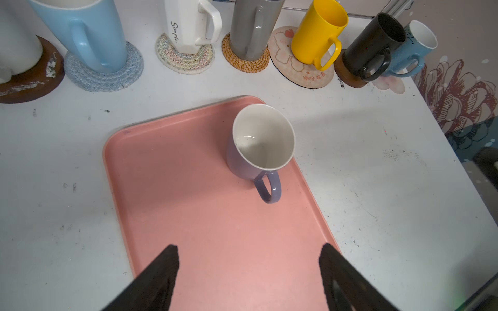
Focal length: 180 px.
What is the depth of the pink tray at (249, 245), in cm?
26.0
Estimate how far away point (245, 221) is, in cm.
26.7
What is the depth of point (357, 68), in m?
0.427
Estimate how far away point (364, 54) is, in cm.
40.0
